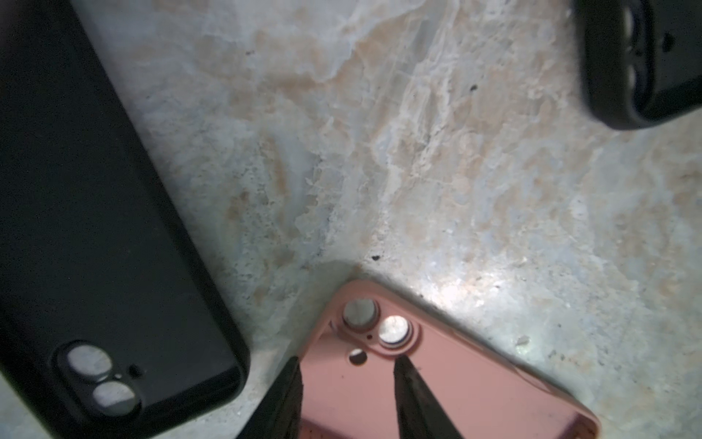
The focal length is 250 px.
Input: Is the pink case at (437, 379) positioned less than 1in from the arm's fingertips? Write 1 for yes and 0 for no.
Output: 0
